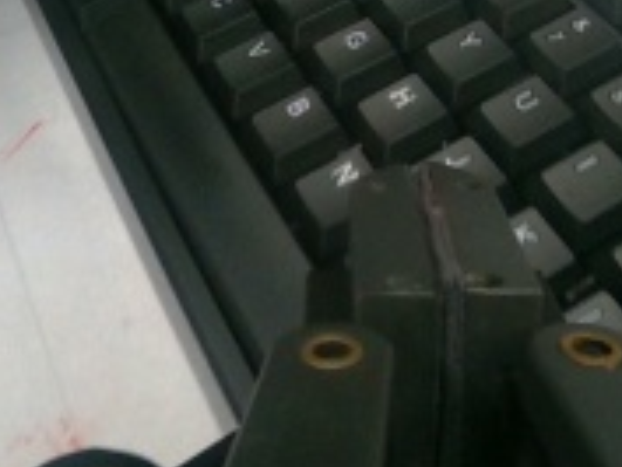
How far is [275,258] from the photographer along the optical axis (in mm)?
136

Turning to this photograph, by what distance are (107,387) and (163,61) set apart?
0.069m

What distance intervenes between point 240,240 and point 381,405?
0.257 ft

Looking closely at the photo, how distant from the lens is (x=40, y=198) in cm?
17.2

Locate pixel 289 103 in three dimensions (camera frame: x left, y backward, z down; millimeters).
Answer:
(4, -152, -26)

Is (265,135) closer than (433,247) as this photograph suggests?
No

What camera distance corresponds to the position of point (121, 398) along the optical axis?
146mm

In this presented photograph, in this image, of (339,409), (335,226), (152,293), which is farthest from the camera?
(152,293)

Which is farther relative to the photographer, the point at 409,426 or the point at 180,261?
the point at 180,261

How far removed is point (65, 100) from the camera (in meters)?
0.187

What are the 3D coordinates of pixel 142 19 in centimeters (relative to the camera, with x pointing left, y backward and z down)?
(3.8, -17.3, -4.9)

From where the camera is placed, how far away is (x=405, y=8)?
160 millimetres

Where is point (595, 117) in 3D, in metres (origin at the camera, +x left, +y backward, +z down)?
(-0.054, -0.140, -0.022)

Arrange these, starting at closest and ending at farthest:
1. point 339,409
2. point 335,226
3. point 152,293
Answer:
point 339,409
point 335,226
point 152,293

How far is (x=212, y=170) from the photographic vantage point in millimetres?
149

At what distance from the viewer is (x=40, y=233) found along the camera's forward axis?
0.549ft

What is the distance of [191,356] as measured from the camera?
0.148m

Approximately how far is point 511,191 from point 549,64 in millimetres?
30

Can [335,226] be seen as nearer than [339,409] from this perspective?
No

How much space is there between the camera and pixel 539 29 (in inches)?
5.92

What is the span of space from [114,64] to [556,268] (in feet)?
0.339

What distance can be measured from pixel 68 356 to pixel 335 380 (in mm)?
98
